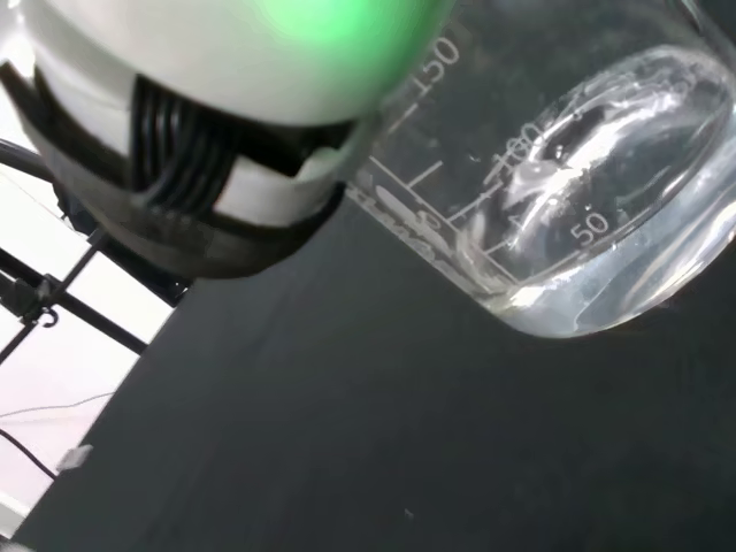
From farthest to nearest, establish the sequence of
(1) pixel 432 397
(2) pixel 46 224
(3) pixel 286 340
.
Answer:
(2) pixel 46 224, (3) pixel 286 340, (1) pixel 432 397

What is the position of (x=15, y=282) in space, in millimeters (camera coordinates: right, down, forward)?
(-377, 5, 753)

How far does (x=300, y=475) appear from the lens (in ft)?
0.91

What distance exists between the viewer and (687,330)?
18.7 cm

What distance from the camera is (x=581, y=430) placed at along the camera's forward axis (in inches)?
7.47

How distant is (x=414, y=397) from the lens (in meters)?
0.26

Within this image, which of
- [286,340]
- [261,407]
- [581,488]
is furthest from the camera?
[286,340]

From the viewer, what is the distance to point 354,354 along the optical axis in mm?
316

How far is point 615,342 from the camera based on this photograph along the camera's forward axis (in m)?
0.20

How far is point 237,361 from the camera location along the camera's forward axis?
0.42 metres

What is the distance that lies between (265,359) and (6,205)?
2.44 m

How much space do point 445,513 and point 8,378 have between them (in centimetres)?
277.9

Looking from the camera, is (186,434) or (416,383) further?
(186,434)

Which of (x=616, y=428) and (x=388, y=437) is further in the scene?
(x=388, y=437)

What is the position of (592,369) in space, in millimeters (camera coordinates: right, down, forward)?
(63, 26, 202)

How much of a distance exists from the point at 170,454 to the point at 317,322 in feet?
0.37

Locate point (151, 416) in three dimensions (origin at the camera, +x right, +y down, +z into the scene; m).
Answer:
(-0.145, 0.092, 0.466)

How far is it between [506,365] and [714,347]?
69mm

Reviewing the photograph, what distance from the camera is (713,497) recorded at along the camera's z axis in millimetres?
151

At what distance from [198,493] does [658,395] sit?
23.0 cm

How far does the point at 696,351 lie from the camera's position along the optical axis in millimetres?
180

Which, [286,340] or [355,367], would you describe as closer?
[355,367]

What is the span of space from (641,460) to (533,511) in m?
0.03
